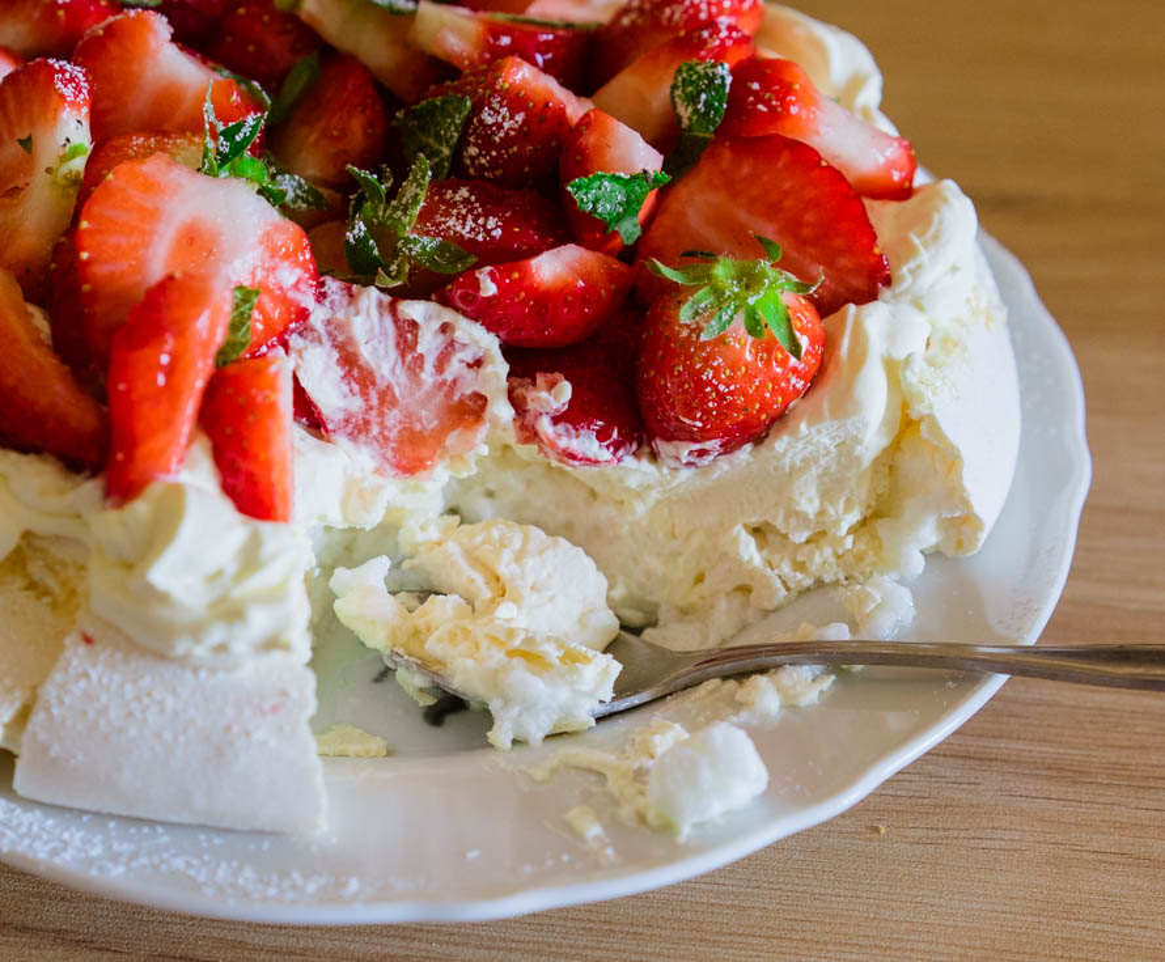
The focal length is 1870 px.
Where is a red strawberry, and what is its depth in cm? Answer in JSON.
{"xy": [774, 212], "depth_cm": 30.7}
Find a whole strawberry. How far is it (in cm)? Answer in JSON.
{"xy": [725, 355], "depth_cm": 29.1}
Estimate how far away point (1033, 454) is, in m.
0.341
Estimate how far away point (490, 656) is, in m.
0.287
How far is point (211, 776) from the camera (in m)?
0.263
